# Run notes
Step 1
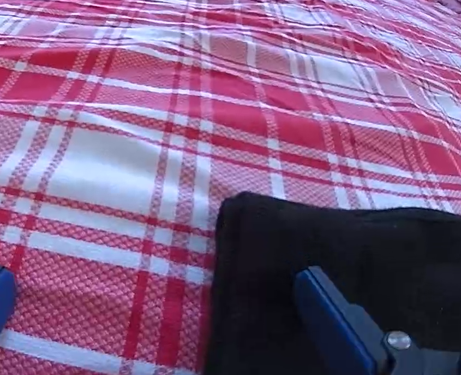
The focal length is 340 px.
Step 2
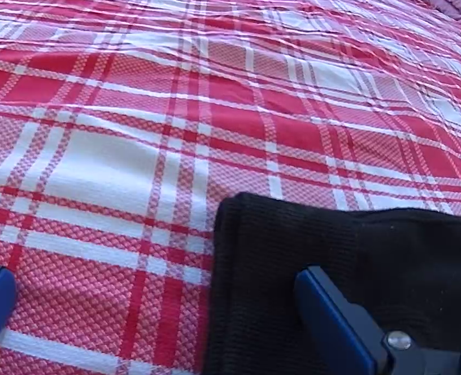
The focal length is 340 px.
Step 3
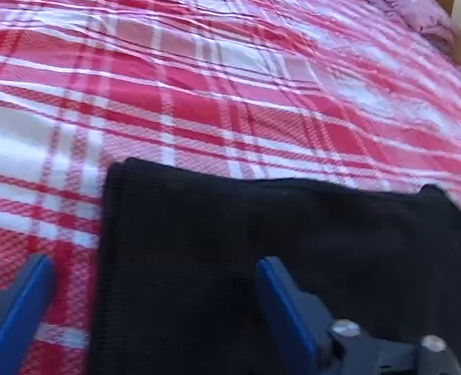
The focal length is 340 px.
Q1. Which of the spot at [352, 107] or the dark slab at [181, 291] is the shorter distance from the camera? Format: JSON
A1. {"value": "dark slab at [181, 291]"}

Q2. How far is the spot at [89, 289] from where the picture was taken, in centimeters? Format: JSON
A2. {"value_cm": 10.8}

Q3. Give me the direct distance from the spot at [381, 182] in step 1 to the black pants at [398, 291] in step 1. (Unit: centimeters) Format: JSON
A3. {"value_cm": 8.6}

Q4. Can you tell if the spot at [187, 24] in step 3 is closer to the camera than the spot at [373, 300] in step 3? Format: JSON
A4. {"value": false}

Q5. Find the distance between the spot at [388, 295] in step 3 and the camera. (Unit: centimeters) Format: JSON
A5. {"value_cm": 15.8}

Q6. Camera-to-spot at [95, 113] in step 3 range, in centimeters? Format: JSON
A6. {"value_cm": 16.2}

